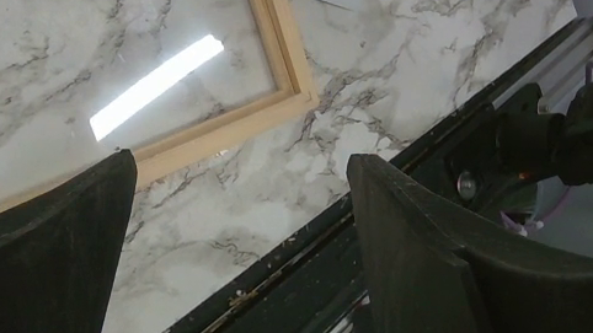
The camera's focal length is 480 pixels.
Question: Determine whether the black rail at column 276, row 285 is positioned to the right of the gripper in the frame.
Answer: yep

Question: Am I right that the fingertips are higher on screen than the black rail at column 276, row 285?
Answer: yep

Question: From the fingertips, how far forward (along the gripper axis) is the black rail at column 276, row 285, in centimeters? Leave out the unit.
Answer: 5

